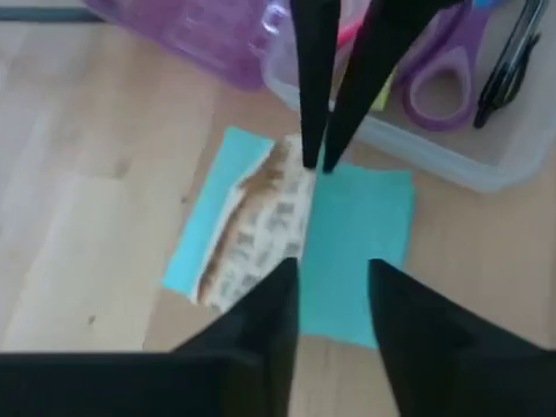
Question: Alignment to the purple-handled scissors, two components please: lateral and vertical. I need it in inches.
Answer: 2.3 right, then 2.1 up

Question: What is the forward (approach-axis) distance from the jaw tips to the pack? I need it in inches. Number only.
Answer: 2.8

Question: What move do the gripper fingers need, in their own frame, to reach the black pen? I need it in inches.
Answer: 3.7 right, then 2.5 up, then 4.0 forward

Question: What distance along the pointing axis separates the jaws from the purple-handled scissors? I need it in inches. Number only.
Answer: 4.3

